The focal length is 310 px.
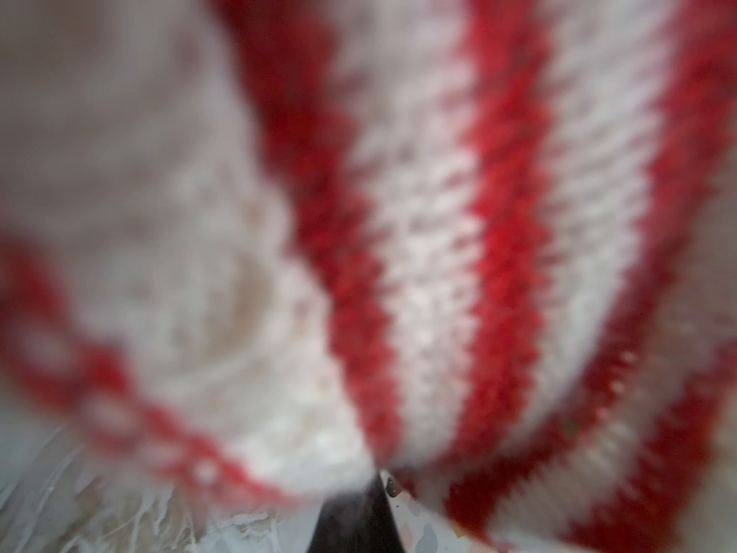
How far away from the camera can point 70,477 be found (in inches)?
6.05

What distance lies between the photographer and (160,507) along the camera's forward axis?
192 millimetres

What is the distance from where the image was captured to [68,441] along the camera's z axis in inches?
6.26

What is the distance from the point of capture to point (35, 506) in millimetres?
137

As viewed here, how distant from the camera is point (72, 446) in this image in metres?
0.160

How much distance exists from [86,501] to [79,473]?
14mm

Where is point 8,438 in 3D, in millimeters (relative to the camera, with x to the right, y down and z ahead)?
(-174, 73, 137)

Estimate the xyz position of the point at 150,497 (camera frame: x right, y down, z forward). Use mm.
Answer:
(-142, 135, 189)

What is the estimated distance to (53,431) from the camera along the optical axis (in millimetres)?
155

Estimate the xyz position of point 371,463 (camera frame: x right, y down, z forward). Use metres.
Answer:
(0.000, 0.040, 0.069)

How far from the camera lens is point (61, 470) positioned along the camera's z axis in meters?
0.151

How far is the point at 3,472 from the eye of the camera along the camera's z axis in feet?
0.431

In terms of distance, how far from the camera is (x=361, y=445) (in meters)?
0.065
